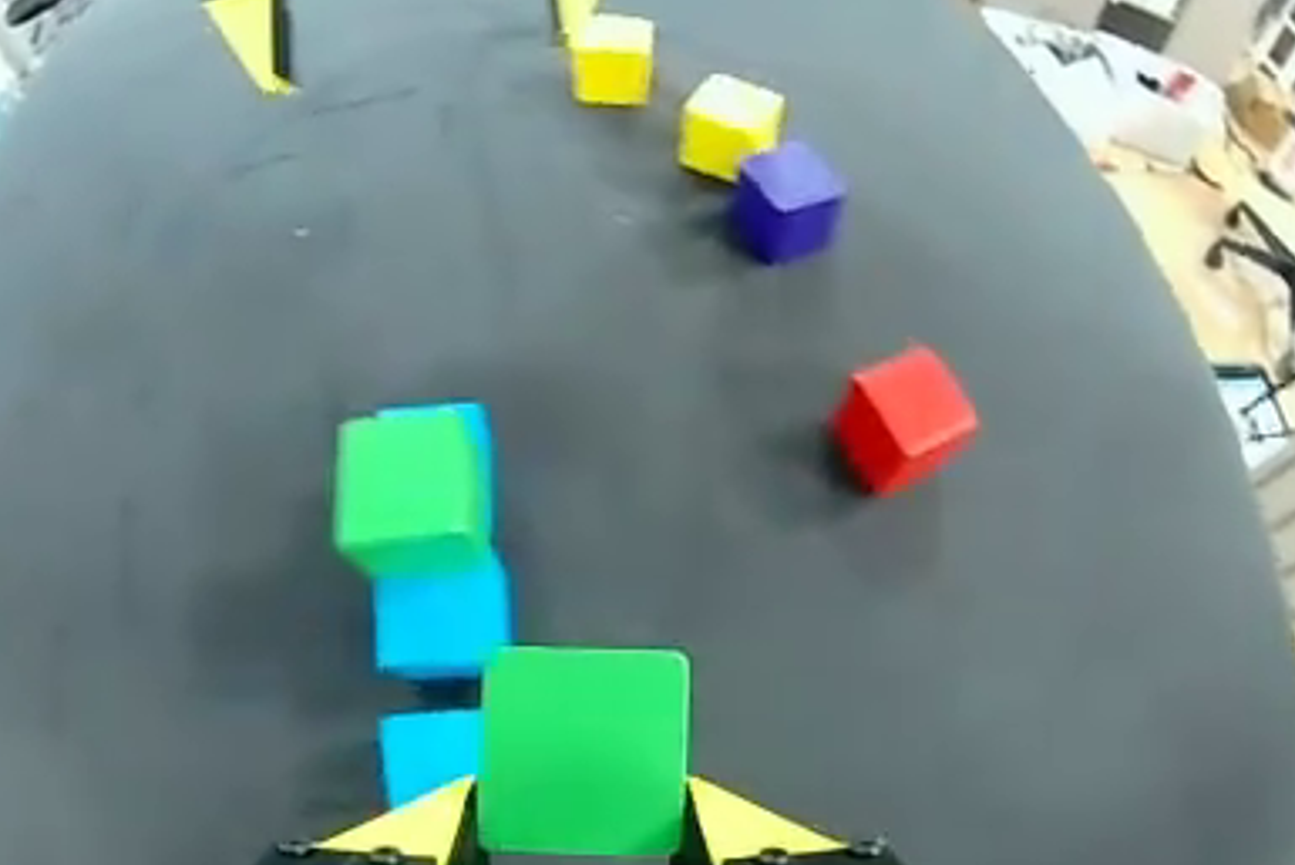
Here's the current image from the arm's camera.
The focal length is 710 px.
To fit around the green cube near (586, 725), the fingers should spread 2.9 cm.
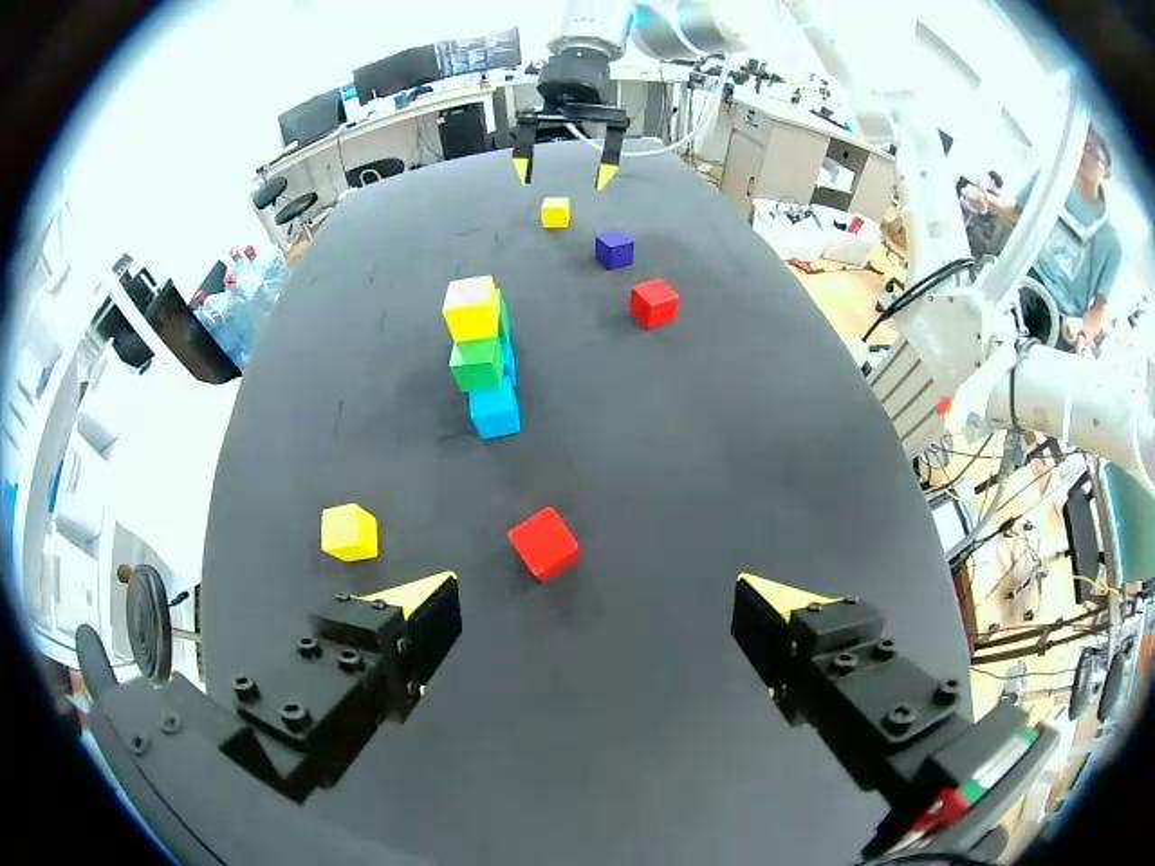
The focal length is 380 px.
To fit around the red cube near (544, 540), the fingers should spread 3.0 cm.
